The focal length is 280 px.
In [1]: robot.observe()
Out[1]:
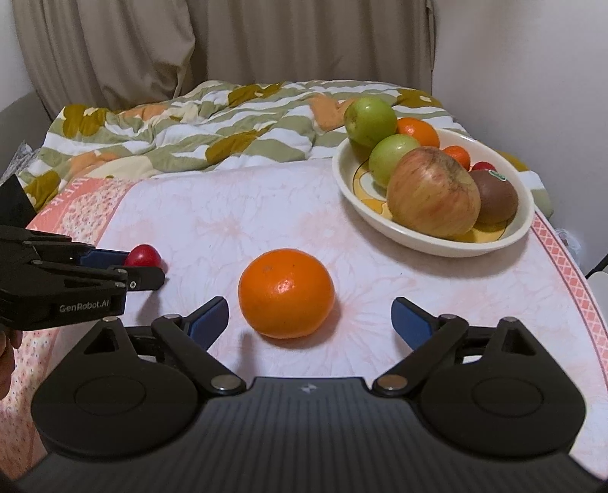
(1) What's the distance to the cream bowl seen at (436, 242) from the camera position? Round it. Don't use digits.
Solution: Seven inches
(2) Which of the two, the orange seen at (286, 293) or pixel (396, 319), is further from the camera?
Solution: The orange seen at (286, 293)
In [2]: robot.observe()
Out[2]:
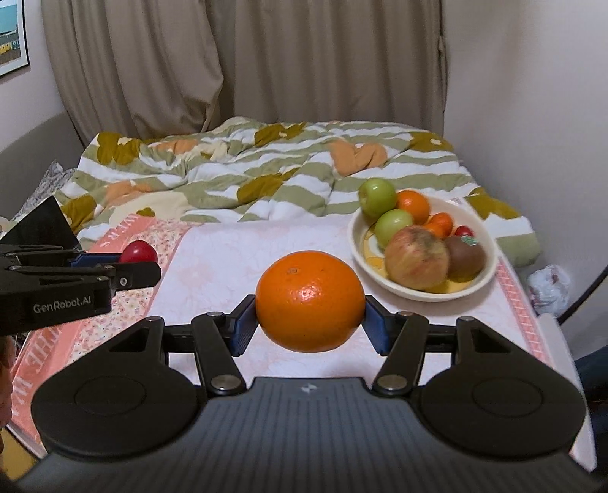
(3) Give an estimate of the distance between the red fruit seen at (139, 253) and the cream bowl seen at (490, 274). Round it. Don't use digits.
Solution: Thirteen inches
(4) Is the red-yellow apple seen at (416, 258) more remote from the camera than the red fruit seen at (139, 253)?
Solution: Yes
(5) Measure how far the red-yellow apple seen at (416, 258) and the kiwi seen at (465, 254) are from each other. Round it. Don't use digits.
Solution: Three inches
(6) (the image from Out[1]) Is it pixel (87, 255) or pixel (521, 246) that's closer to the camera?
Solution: Pixel (87, 255)
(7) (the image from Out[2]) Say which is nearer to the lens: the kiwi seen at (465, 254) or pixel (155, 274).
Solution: Pixel (155, 274)
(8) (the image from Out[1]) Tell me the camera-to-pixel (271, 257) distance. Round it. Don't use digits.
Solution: Seven inches
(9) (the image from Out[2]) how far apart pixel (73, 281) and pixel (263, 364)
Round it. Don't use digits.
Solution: Eight inches
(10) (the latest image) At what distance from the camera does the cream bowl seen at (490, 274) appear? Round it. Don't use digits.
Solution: Eleven inches
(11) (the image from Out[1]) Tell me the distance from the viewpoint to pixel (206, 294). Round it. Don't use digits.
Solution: Eight inches
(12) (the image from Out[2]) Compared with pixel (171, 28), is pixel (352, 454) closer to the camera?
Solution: Yes
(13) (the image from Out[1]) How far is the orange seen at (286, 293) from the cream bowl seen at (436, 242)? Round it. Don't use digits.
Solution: Four inches
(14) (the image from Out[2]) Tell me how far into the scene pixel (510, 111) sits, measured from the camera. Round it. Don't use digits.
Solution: Twenty-eight inches
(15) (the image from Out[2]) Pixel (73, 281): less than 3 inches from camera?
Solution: No
